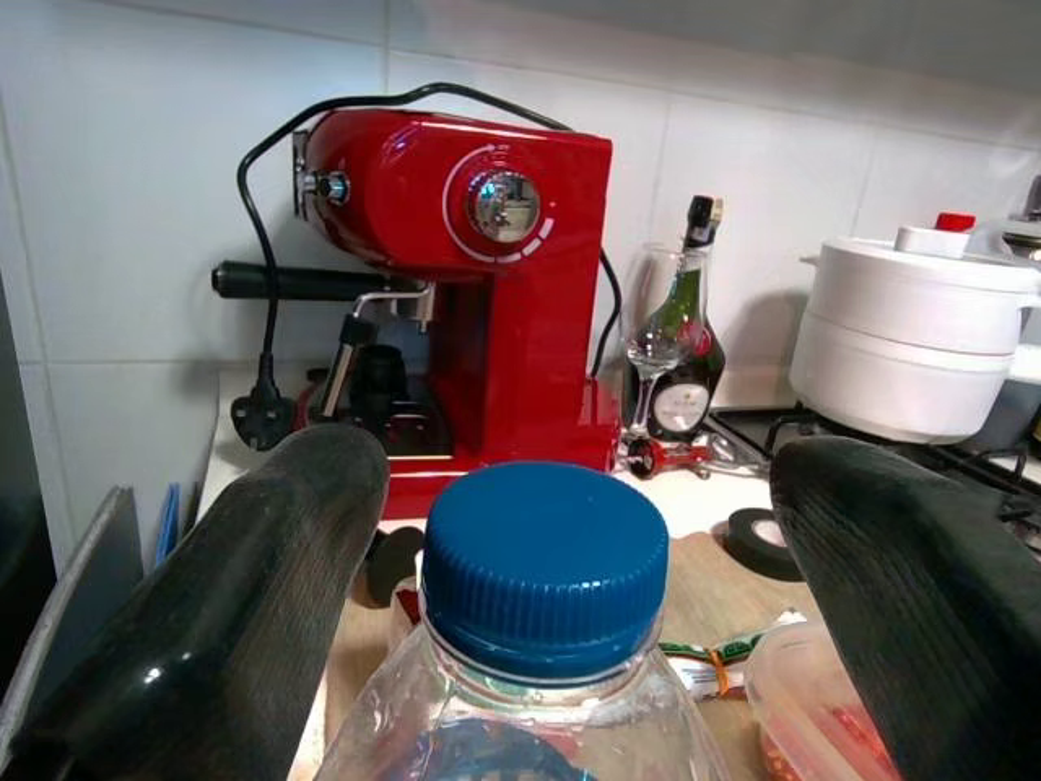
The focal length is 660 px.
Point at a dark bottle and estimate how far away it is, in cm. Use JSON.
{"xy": [680, 394], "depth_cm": 64.7}
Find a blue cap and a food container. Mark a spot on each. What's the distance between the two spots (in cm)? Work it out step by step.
Blue cap: pixel (547, 554), depth ≈ 7.4 cm
Food container: pixel (818, 736), depth ≈ 27.1 cm
Offset across the image ≈ 16.8 cm
Depth offset = 27.1 - 7.4 = 19.7 cm
Distance = √(offset across the image² + depth offset²) = √(16.8² + 19.7²) = 25.9 cm
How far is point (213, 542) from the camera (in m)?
0.07
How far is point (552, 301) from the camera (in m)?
0.47
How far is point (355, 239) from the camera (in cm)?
42.5
